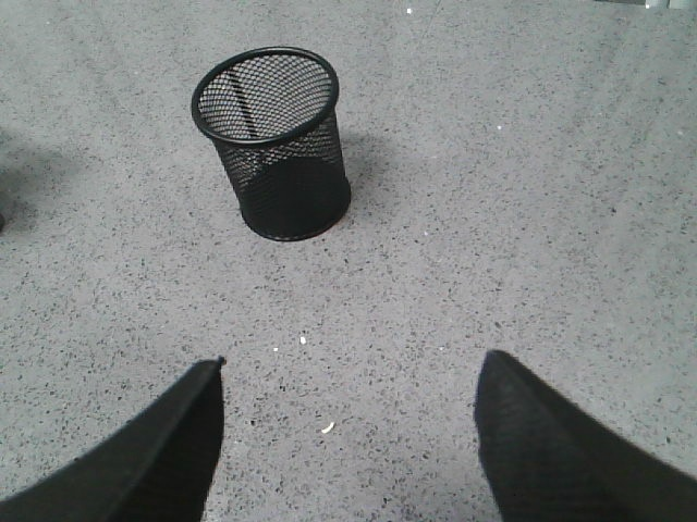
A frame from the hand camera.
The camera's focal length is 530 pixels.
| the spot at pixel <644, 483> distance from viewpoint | 6.7 cm |
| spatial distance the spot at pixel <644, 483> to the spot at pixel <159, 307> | 32.9 cm |
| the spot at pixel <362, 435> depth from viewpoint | 29.0 cm |
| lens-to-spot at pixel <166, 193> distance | 41.3 cm |
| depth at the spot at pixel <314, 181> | 33.9 cm |
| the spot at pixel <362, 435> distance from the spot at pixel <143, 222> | 22.8 cm |
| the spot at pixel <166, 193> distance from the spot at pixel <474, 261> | 23.8 cm |
